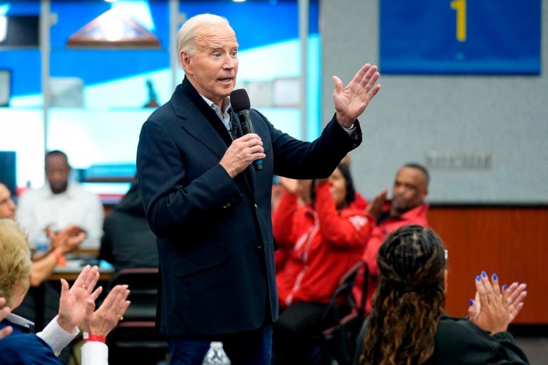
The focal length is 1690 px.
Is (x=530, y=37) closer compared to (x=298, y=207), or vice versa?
(x=298, y=207)

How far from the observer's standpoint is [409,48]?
14672 millimetres

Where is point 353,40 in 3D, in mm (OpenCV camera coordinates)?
(697, -1247, 14828)

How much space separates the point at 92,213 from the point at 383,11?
3442 millimetres

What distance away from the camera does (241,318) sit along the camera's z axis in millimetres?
4414

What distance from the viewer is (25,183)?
49.9ft

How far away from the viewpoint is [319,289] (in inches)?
365

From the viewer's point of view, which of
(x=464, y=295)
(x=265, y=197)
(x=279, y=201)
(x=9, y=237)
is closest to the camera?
(x=9, y=237)

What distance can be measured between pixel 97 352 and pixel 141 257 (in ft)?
15.1

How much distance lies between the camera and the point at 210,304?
4.42 m

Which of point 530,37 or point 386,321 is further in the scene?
point 530,37

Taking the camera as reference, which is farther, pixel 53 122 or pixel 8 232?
pixel 53 122

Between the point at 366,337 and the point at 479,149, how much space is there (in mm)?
10565

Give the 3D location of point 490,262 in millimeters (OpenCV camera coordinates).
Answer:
(1830, 673, 14305)

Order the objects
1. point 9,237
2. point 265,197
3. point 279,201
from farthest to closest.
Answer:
1. point 279,201
2. point 265,197
3. point 9,237

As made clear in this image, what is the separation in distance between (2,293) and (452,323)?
3.89 feet

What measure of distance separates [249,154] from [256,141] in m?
0.05

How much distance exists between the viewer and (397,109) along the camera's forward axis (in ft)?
48.6

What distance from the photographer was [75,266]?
9.30 metres

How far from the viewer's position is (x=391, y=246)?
14.6ft

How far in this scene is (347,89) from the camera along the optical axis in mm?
4684

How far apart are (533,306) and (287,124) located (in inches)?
113

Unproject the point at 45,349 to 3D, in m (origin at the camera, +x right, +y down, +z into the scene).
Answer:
(-0.49, 0.36, 3.66)
